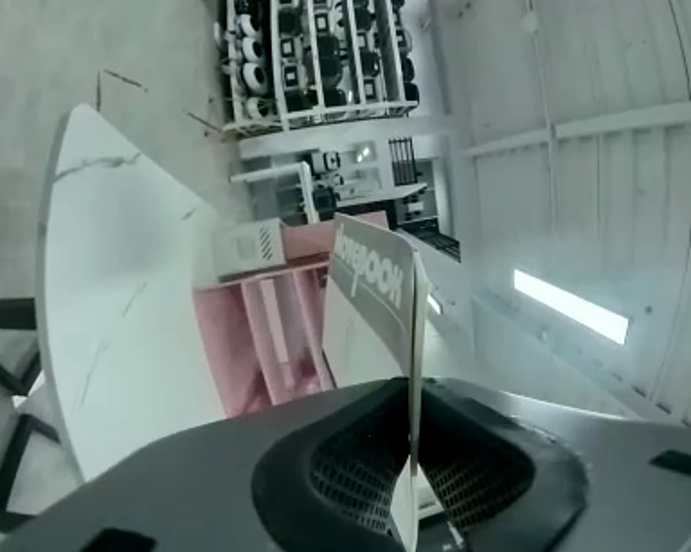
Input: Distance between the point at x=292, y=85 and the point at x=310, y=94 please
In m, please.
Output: 0.22
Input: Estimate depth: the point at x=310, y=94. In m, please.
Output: 2.50
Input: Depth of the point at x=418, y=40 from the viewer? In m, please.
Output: 2.94
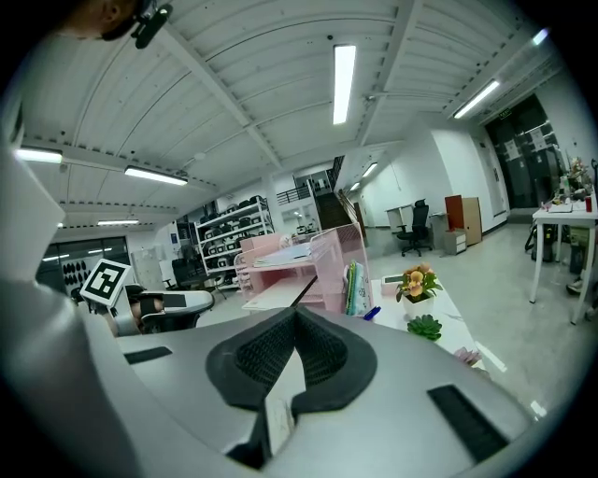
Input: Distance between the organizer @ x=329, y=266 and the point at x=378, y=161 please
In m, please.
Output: 4.92
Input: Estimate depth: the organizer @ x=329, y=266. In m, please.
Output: 0.33
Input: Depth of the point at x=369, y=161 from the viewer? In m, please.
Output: 3.78
